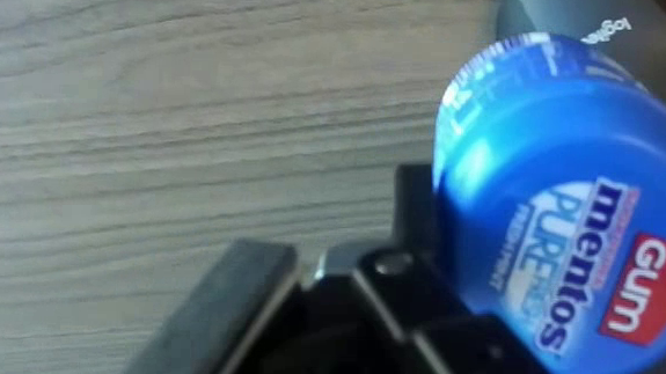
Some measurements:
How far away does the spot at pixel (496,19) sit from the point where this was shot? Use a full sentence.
From where the picture was taken, the spot at pixel (496,19) is about 0.299 meters away.
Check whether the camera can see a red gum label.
Yes
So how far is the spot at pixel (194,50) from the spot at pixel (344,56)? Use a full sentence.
From the spot at pixel (194,50) to the spot at pixel (344,56) it is 0.056 meters.
